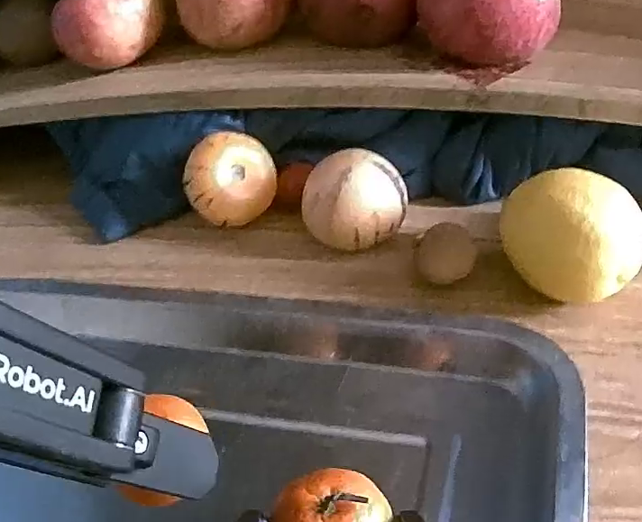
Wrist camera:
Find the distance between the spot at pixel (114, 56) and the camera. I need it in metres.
Its depth is about 0.355 m.

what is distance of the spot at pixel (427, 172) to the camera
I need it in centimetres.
Somewhere near 34.3 cm.

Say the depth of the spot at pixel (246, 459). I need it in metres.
About 0.233 m from the camera.

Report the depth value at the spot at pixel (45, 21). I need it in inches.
The depth is 15.0 in.

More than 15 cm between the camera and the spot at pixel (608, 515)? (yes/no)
Yes

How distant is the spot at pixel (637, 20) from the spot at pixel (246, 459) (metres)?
Just about 0.320 m.

